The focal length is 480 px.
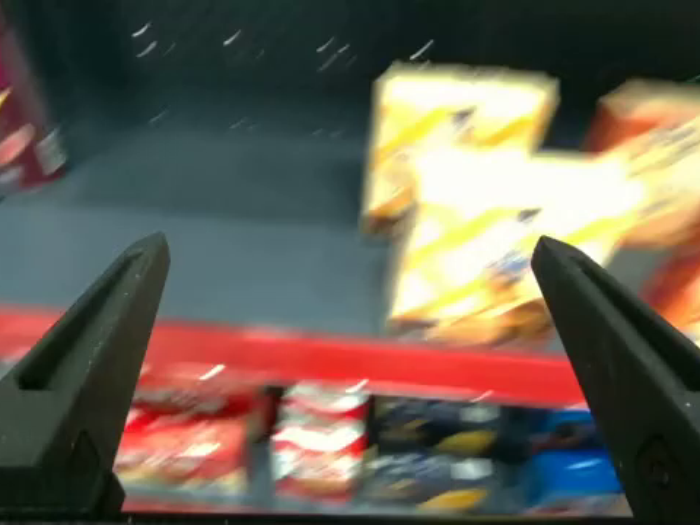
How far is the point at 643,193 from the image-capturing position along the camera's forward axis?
0.412 metres

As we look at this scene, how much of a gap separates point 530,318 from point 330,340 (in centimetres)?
13.6

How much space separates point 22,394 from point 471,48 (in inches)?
19.60

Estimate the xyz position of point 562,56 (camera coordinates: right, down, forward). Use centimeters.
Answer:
(20.8, -20.3, 48.4)

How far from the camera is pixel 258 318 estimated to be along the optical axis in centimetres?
34.7

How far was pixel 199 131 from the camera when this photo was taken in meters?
0.497

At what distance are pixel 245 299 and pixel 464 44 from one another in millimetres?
328

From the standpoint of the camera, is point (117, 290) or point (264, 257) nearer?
point (117, 290)

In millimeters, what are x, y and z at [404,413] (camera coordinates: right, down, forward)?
(71, 198, 638)

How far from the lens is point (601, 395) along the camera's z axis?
0.097 m

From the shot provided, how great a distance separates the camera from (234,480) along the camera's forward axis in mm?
616

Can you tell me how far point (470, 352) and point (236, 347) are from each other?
0.163m

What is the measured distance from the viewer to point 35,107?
1.379 ft

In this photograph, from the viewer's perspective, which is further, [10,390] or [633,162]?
[633,162]

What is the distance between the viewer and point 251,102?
0.512m

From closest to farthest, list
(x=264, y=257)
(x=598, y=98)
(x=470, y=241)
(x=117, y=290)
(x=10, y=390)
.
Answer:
(x=10, y=390) < (x=117, y=290) < (x=470, y=241) < (x=264, y=257) < (x=598, y=98)

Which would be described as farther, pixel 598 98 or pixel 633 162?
pixel 598 98

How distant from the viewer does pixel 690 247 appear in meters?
0.313

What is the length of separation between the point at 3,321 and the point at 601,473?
25.50 inches

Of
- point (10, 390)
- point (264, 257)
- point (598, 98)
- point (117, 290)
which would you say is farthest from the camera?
point (598, 98)

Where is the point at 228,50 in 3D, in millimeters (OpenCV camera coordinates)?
(-122, -213, 475)

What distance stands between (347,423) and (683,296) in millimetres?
385

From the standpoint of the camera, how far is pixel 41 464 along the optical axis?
61 mm
